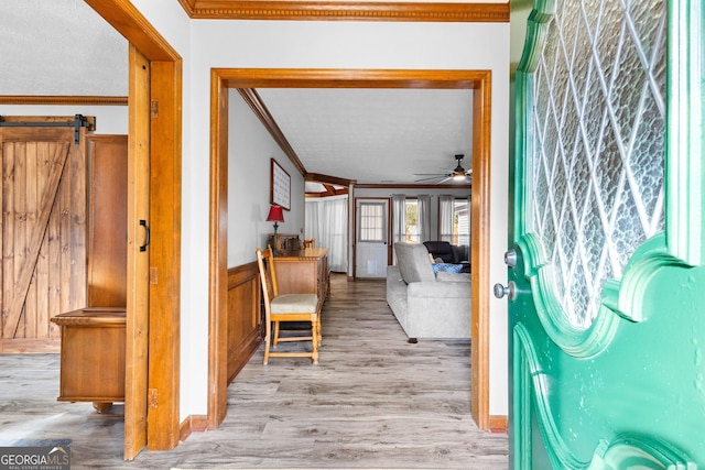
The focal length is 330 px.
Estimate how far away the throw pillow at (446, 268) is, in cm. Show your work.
Edge pixels: (432, 267), (463, 267)
Real span ≈ 41.0 cm
Span in the image = 463 − 432 = 31 px
Distance = focal length × real span ÷ span in the image = 330 × 41.0 ÷ 31 = 436.5 cm
